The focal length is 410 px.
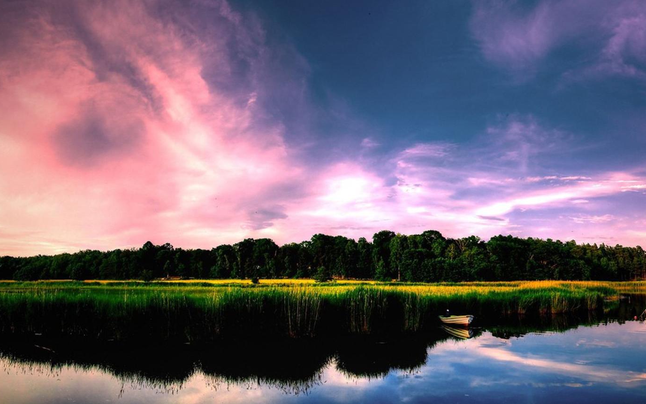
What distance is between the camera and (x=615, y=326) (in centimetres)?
2384

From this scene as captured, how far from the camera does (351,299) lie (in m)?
19.8

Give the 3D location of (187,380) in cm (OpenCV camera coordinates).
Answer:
(-384, 508, 1162)

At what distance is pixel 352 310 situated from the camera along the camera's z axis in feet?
63.3

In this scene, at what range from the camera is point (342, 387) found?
446 inches

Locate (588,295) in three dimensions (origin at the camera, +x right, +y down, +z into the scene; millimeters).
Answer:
(20937, 7413, 32699)

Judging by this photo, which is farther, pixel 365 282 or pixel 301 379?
pixel 365 282

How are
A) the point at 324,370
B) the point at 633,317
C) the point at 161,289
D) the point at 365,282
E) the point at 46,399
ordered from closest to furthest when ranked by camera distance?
the point at 46,399 < the point at 324,370 < the point at 633,317 < the point at 161,289 < the point at 365,282

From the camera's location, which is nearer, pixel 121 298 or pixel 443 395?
pixel 443 395

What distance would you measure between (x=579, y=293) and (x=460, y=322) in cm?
1716

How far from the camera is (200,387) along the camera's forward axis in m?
11.1

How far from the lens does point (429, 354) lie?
612 inches

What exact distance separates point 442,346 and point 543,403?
6.96 meters

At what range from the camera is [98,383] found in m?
11.3

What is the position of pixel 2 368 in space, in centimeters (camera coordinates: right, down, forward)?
(-1009, 524, 1280)

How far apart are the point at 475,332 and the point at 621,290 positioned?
50.7 meters

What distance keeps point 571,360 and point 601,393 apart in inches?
166

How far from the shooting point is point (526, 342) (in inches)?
727

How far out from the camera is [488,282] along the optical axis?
204ft

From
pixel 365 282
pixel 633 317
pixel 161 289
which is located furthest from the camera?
pixel 365 282

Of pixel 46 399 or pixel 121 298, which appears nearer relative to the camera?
pixel 46 399

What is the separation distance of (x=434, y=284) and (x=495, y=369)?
109 ft

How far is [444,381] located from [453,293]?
16.2m
